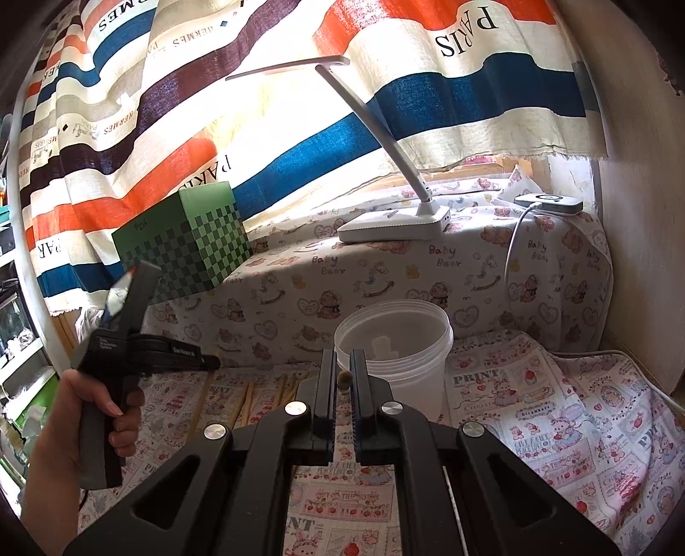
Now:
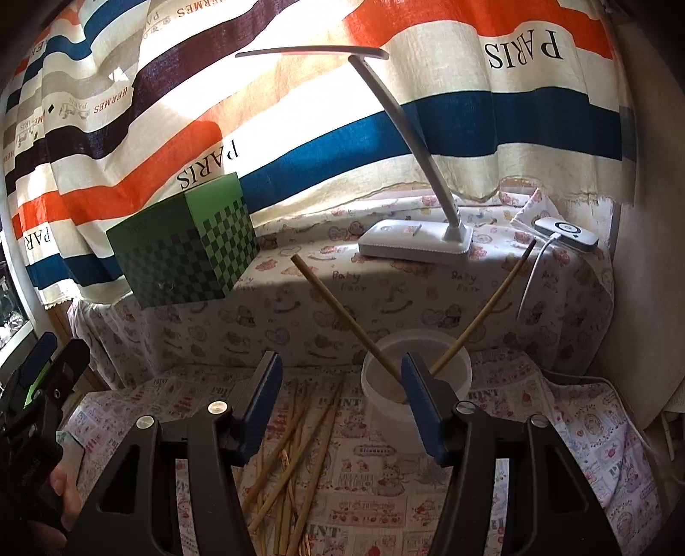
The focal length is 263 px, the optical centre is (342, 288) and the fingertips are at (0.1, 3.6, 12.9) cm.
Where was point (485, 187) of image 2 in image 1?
[445, 156]
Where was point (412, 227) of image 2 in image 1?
[389, 213]
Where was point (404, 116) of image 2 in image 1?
[368, 111]
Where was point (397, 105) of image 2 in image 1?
[361, 103]
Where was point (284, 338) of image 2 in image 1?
[272, 332]
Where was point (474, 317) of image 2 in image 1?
[461, 295]
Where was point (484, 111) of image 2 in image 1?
[435, 89]
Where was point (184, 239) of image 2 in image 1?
[178, 233]
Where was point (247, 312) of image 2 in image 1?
[236, 306]
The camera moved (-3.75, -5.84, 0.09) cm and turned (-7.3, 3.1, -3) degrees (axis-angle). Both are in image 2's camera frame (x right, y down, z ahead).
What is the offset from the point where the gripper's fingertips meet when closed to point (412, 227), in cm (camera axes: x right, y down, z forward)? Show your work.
Same point in image 1: (389, 213)
Lens distortion: small
Corrected for the turn = (389, 213) rotated by (7.3, -3.1, 3) degrees = (381, 178)
Disparity in y = 178 − 227 = -49 px
Pixels from centre = 178 − 288 = -110 px
Depth = (focal length × move down − pixels from centre × move ahead) ÷ disparity = (263 × (-5.84) − (-110) × 0.09) ÷ (-49) = (-1535.92 − (-9.9)) ÷ (-49) = -1526.02 ÷ (-49) = 31.1 cm
Right of the camera ≈ 8.7 cm
Down from the camera ≈ -7.5 cm
Offset = (right, down, depth) − fingertips = (8.7, -7.5, 31.1) − (0.1, 3.6, 12.9) = (8.6, -11.1, 18.2) cm
If I closed now, would that point be between the fingertips? no
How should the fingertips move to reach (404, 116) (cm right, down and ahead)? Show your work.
Same point in image 1: (368, 111)
Lens distortion: too large to triangulate
Depth ≈ 22.3 cm
Right of the camera ≈ 6.3 cm
Down from the camera ≈ -17.7 cm
Offset = (right, down, depth) − fingertips = (6.3, -17.7, 22.3) − (0.1, 3.6, 12.9) = (6.2, -21.3, 9.4) cm
If I closed now, would that point be between the fingertips? no
